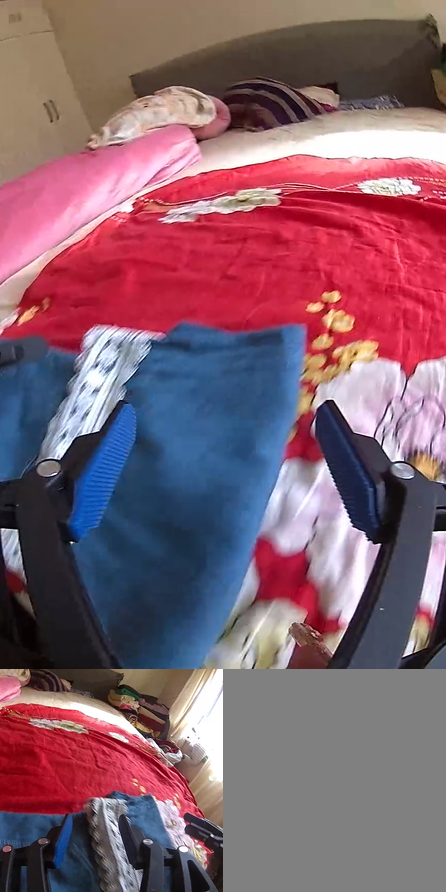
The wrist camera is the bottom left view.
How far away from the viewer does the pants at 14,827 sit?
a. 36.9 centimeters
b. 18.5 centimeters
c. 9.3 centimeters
c. 9.3 centimeters
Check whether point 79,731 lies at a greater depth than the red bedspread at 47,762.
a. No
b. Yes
b. Yes
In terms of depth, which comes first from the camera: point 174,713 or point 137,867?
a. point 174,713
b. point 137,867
b. point 137,867
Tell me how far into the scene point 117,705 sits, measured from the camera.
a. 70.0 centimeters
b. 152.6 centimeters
b. 152.6 centimeters
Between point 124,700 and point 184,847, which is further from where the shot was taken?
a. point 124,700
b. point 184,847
a. point 124,700
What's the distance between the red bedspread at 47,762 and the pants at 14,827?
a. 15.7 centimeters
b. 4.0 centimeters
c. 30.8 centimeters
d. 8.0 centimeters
a. 15.7 centimeters
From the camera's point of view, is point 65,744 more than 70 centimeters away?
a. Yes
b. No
b. No
